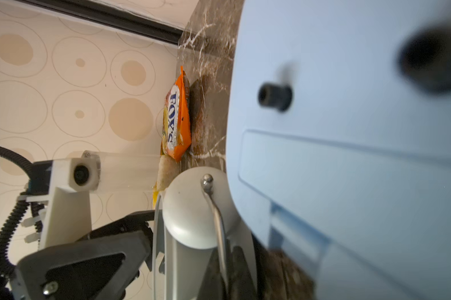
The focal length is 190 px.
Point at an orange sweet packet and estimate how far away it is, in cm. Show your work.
Pixel: (175, 133)
Endpoints: (176, 80), (176, 160)
Span in pixels = 160 - 80 = 80 px
Actual span: about 11.9 cm
Depth = focal length * actual span / span in pixels = 190 * 11.9 / 80 = 28.3 cm
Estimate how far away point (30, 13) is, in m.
0.39
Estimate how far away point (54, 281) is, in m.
0.13
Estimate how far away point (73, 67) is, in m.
0.44
